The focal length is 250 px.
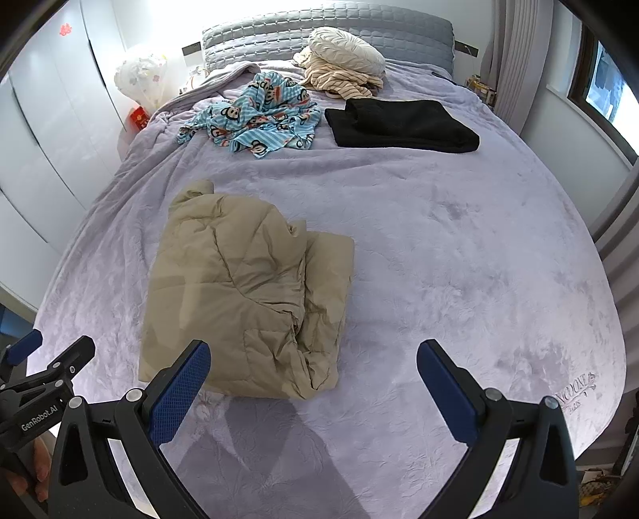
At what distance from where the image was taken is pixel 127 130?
152.7 centimetres

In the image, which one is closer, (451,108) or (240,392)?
(240,392)

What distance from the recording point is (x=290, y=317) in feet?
0.989

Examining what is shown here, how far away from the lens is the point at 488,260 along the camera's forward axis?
16.35 inches

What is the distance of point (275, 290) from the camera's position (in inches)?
12.49

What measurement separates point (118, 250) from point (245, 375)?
0.480 metres

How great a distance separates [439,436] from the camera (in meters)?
0.266

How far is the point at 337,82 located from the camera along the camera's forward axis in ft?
2.663

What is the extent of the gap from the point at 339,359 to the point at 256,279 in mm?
163

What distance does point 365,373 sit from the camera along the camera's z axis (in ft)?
1.093

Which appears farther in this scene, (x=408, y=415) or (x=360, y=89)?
(x=360, y=89)

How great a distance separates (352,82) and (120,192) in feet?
3.196

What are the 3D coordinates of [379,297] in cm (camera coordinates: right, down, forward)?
(10.4, 3.9, 38.5)

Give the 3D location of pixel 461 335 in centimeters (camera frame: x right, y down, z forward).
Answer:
(24.0, 10.2, 34.2)

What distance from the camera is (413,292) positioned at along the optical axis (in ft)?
1.266

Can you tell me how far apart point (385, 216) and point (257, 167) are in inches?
13.27

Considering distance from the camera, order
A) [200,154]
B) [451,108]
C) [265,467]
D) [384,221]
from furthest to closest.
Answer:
[451,108] > [200,154] > [384,221] > [265,467]

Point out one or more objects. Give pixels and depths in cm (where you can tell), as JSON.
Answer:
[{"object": "lavender bedspread", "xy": [459, 248], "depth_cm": 42.3}, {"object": "folded tan jacket", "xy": [248, 296]}, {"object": "embroidered logo", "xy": [575, 389]}]
